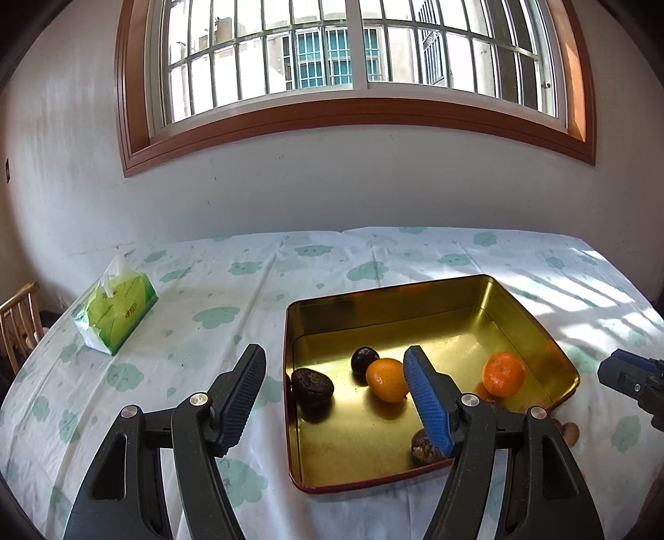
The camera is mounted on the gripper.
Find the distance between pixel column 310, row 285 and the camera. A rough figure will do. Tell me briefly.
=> It's 359 mm away.
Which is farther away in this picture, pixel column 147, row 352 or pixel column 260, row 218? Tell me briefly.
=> Pixel column 260, row 218, by depth.
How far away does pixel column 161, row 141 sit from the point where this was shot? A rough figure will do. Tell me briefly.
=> It's about 527 mm away.
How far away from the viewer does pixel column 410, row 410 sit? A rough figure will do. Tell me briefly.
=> 189 mm, roughly.
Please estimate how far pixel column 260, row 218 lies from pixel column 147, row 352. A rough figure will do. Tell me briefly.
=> ~475 mm
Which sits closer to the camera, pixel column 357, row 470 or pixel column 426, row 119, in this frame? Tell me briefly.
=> That would be pixel column 357, row 470.
